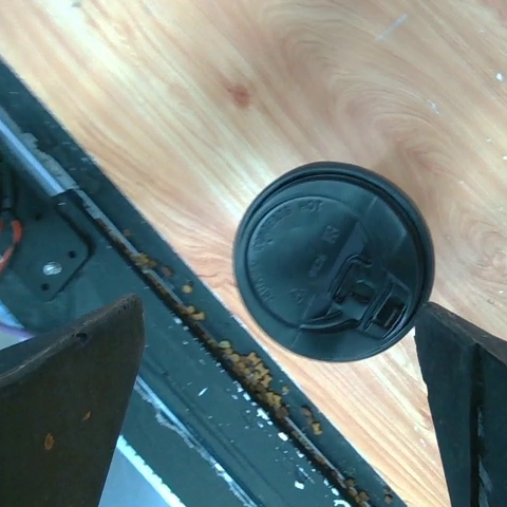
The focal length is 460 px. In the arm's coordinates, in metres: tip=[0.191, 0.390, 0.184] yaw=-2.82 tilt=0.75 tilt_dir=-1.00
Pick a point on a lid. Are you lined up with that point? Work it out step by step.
Lid: pixel (333, 254)
Where the gripper would land if it went straight down: (308, 276)
Gap right in the image ≈ 0.011 m
Gap up in the image ≈ 0.010 m
Image right, in the arm's axes = (cos(yaw), sin(yaw)) = (cos(-2.82), sin(-2.82)) = (-0.949, -0.316)
Image up, in the arm's axes = (-sin(yaw), cos(yaw)) = (0.316, -0.949)
Move = gap right × image right + gap up × image up = 0.011 × (-0.949, -0.316) + 0.010 × (0.316, -0.949) = (-0.007, -0.013) m
Target = tip + move = (0.191, 0.390) + (-0.007, -0.013) = (0.184, 0.377) m
Distance to move = √((-0.007)² + (-0.013)²) = 0.015 m
Lined up (within 0.02 m)? 0.015 < 0.02, so yes
